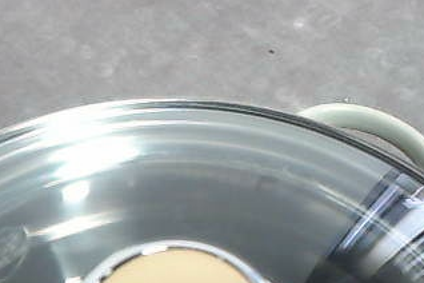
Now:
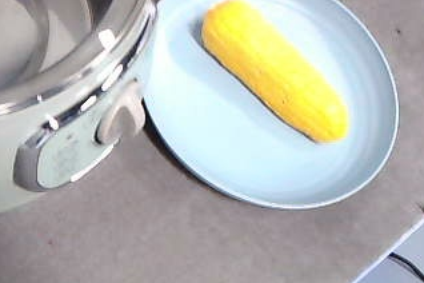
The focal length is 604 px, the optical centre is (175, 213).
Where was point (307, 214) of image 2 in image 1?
out of view
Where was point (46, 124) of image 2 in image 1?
out of view
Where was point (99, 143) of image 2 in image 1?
out of view
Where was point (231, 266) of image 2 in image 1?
out of view
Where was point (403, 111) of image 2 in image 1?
out of view
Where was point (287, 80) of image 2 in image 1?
out of view
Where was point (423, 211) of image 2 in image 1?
out of view
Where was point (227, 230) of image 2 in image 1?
out of view
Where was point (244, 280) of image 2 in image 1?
out of view
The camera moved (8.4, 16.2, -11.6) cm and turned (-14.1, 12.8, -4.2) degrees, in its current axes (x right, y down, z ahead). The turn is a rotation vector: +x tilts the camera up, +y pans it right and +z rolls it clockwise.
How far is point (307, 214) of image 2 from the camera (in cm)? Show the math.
Same point in image 1: out of view, so can't triangulate
Depth by eye ~ 43.6 cm
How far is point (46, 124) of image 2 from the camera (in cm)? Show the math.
Same point in image 1: out of view, so can't triangulate
Depth by eye ~ 28.6 cm
